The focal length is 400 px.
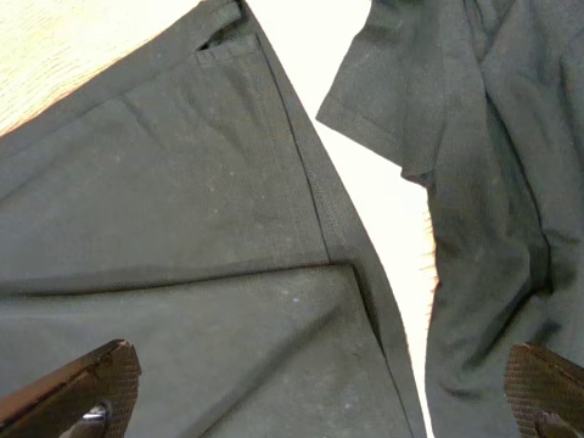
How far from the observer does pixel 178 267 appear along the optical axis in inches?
12.40

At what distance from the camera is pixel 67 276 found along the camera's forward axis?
1.148 ft

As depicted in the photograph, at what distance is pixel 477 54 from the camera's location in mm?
217

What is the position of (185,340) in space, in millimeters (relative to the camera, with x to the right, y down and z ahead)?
(-84, 97, 323)

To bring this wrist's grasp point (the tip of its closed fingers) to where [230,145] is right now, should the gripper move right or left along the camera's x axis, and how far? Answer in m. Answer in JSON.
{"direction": "left", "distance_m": 0.050}

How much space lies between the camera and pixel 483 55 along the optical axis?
8.51 inches

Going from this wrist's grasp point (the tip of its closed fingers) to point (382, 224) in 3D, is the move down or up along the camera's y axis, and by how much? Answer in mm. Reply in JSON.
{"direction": "up", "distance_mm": 31}

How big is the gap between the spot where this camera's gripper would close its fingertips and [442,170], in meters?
0.163

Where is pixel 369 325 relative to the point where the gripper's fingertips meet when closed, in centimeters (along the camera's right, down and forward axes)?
(4.8, 4.1, 18.1)

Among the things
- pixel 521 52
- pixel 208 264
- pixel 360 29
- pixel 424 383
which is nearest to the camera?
pixel 521 52

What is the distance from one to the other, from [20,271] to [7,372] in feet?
0.345

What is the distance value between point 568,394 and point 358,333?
0.710ft

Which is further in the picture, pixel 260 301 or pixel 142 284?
pixel 142 284

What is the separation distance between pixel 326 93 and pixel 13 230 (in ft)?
0.975

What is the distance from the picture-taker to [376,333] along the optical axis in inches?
10.89

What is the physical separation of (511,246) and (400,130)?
9.8 centimetres

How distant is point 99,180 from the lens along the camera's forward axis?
323mm

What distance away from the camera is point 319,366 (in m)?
0.291

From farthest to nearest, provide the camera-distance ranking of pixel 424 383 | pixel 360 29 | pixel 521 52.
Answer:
pixel 424 383
pixel 360 29
pixel 521 52

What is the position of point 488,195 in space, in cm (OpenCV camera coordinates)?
(11.5, -1.4, 22.2)

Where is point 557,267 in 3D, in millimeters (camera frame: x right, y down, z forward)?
(158, 29, 223)

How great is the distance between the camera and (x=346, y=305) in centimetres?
27.9

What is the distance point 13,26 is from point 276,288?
0.953 feet

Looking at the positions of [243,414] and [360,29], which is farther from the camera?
[243,414]

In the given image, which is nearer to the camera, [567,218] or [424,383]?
[567,218]

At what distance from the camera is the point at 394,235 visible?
0.261 metres

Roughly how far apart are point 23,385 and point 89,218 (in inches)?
7.35
